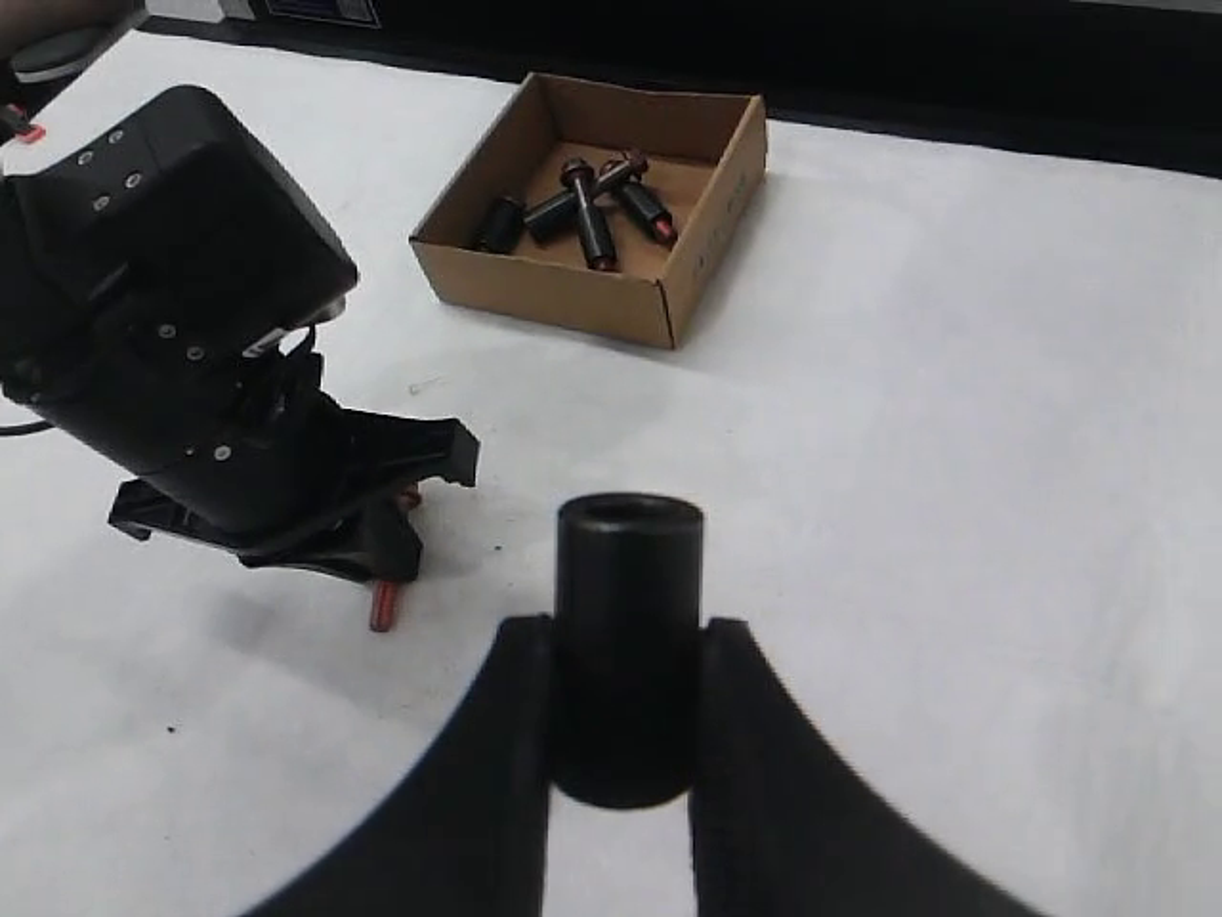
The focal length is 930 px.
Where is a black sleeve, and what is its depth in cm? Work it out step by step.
Position in the image: (629, 554)
Edges: (557, 648), (700, 653)
Size in pixels = √((700 − 557)² + (653 − 648)²) = 143 px
Actual size ≈ 1.7 cm
Distance from the camera = focal length × actual size ÷ size in pixels = 930 × 1.7 ÷ 143 = 11.1 cm
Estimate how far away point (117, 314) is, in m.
0.274
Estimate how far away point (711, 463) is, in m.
0.457
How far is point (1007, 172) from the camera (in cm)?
52.8
